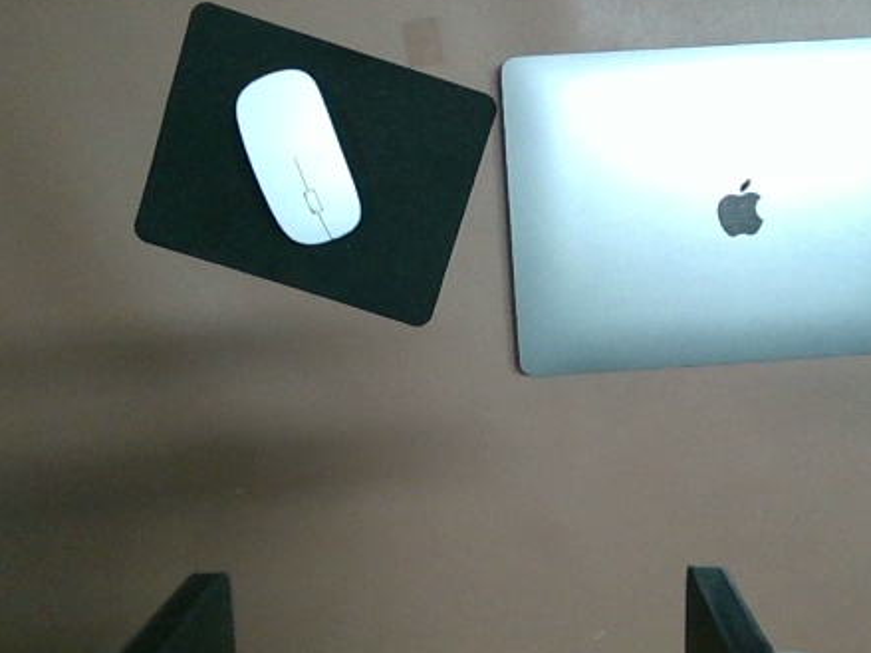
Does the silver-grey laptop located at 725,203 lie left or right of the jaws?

right

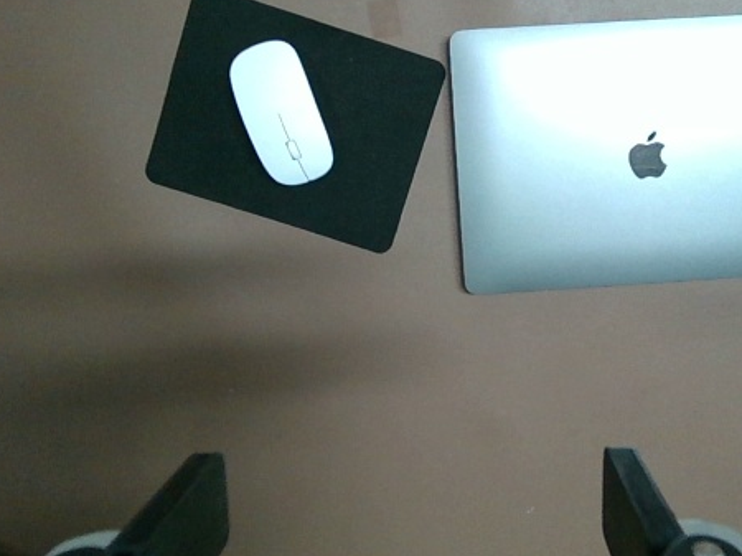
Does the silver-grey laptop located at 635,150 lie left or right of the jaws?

right

